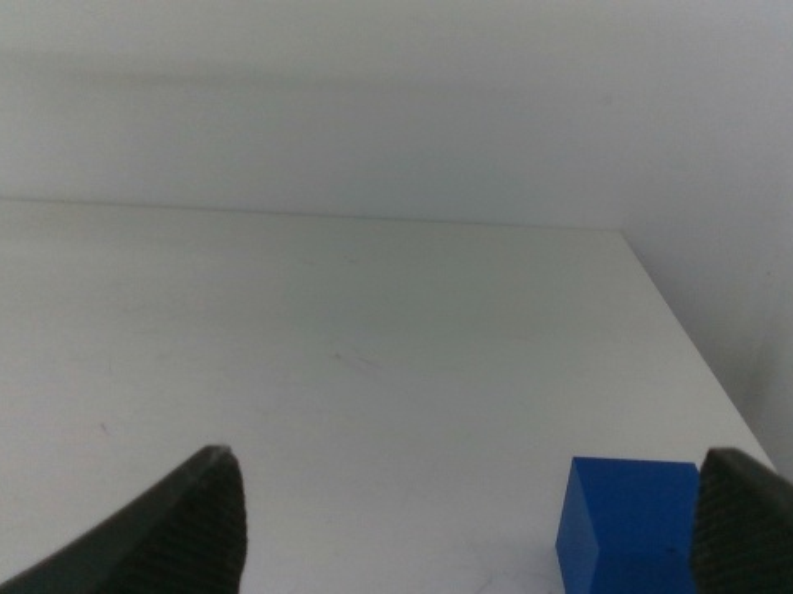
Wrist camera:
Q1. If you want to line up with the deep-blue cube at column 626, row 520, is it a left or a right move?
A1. right

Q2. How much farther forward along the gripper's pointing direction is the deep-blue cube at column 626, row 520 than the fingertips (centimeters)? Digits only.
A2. 12.3

